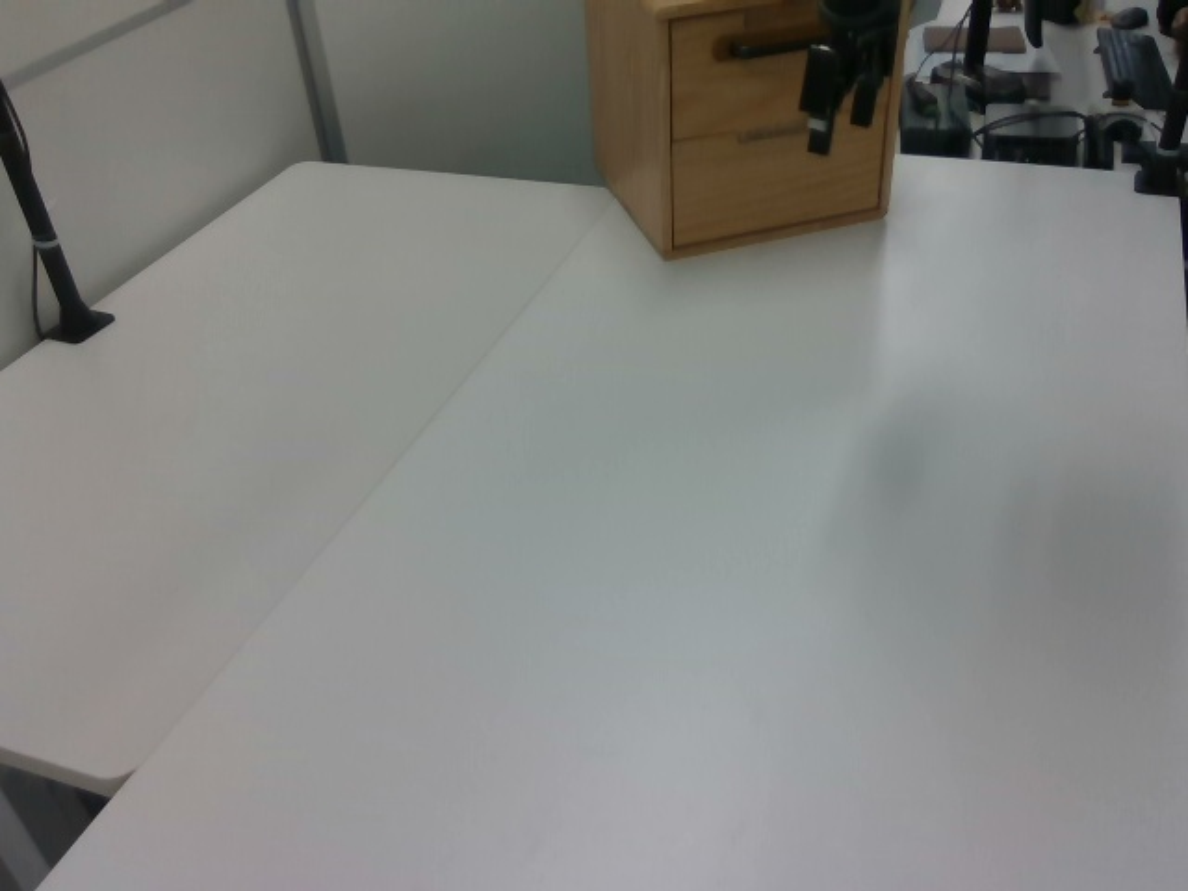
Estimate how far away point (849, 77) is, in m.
1.071
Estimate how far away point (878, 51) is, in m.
1.090
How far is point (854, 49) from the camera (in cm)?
106.6
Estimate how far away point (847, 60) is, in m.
1.062
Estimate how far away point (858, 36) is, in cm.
105.9
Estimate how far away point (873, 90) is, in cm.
114.7
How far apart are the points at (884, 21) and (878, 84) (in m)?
0.104
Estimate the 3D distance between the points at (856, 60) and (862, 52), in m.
0.009
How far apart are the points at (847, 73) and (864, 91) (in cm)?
8.3
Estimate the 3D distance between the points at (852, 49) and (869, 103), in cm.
10.1
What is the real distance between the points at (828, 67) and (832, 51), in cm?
2.1
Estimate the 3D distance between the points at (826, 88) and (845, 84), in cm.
3.4
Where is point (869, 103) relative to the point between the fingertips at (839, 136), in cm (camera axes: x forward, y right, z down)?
1.0, 3.2, -3.7
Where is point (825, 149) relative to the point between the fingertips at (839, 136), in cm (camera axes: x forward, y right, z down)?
-3.9, -2.3, 2.3
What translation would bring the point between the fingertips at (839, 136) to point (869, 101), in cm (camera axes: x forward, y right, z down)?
0.9, 3.2, -3.8
